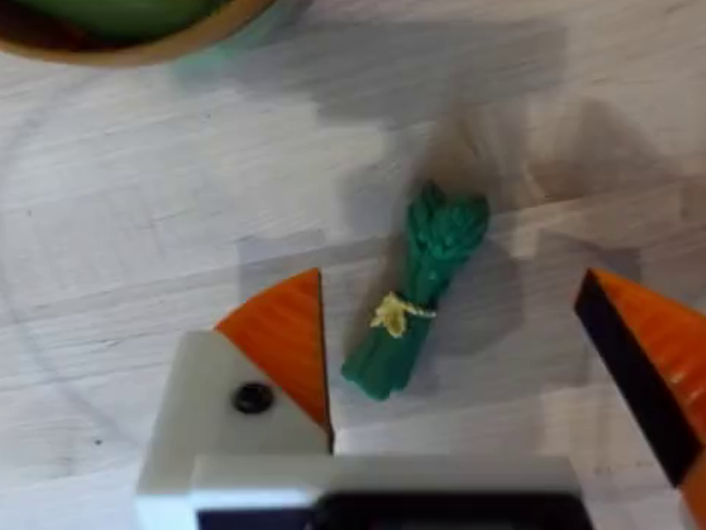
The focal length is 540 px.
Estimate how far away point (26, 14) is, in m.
0.162
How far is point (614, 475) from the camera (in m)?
0.270
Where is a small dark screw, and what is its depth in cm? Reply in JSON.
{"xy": [251, 400], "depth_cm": 11.9}
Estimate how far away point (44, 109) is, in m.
0.240
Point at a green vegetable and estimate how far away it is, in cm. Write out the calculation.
Position in the image: (447, 218)
Edge pixels: (373, 398), (456, 197)
Apparent span = √((456 - 373)² + (398 - 197)²) = 217 px
Real span ≈ 9.4 cm
Depth = focal length · real span / apparent span = 540 · 9.4 / 217 = 23.4 cm
